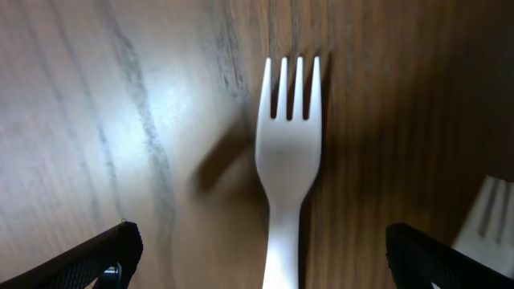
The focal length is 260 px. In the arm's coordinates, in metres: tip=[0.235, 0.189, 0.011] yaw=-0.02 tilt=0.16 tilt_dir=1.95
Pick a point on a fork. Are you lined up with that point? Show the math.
Fork: at (287, 161)
Going straight down, the gripper lands at: (260, 201)
Offset right in the picture ≈ 0.012 m
Offset up in the picture ≈ 0.020 m
Picture right, in the arm's axes = (cos(yaw), sin(yaw)) = (cos(-0.02), sin(-0.02)) = (1.000, -0.020)
Picture up, in the arm's axes = (-sin(yaw), cos(yaw)) = (0.020, 1.000)
Move = offset right × picture right + offset up × picture up = 0.012 × (1.000, -0.020) + 0.020 × (0.020, 1.000) = (0.012, 0.020) m
Target = tip + move = (0.235, 0.189) + (0.012, 0.020) = (0.247, 0.209) m
Length of the move = √(0.012² + 0.020²) = 0.023 m
Lined up (within 0.02 m)? 0.023 ≥ 0.02, so no
